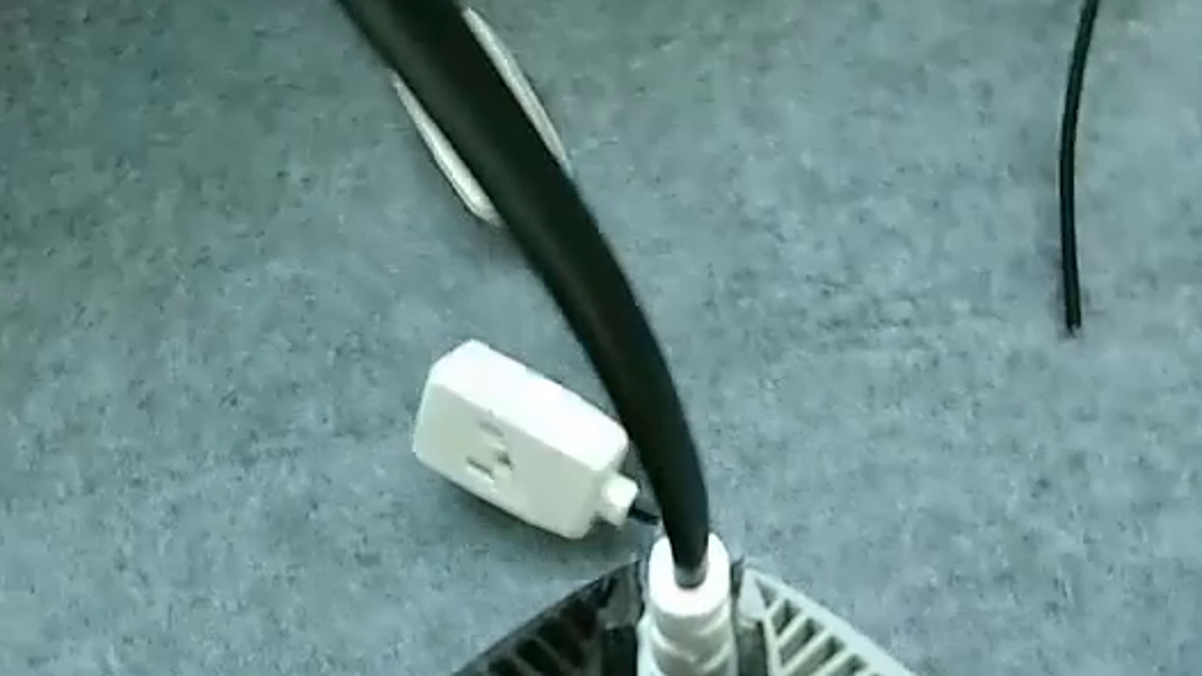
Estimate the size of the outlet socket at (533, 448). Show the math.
Real span: about 5.4 cm
Endpoints: (424, 389), (618, 495)
Apparent span = sqrt((618 - 424)^2 + (495 - 389)^2) = 221 px
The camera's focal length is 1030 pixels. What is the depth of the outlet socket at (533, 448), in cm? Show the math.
Distance = focal length * real span / apparent span = 1030 * 5.4 / 221 = 25.2 cm
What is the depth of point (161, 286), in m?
0.315
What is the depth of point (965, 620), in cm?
24.3
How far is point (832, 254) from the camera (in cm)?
25.8
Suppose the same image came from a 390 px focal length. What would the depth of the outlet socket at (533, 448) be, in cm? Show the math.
Distance = focal length * real span / apparent span = 390 * 5.4 / 221 = 9.5 cm
